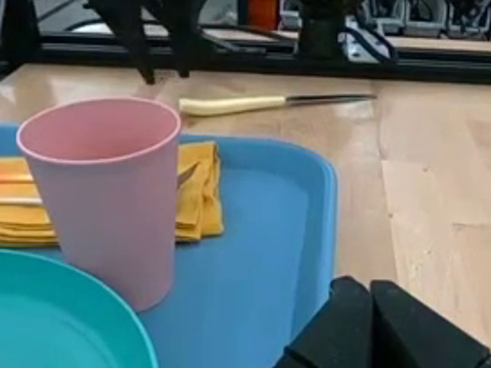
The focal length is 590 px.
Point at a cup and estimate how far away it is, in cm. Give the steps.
Position in the image: (98, 145)
Opposite edges: (94, 275), (100, 100)
Span in pixels = sqrt((100 - 94)^2 + (275 - 100)^2) = 175 px
Real span ≈ 10.4 cm
Depth = focal length * real span / span in pixels = 590 * 10.4 / 175 = 35.1 cm
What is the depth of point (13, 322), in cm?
32.5
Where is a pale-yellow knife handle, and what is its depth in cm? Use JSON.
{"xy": [194, 103], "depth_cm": 60.7}
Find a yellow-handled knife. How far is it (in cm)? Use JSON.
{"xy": [246, 107], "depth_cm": 61.9}
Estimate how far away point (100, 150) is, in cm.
35.4
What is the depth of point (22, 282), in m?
0.337
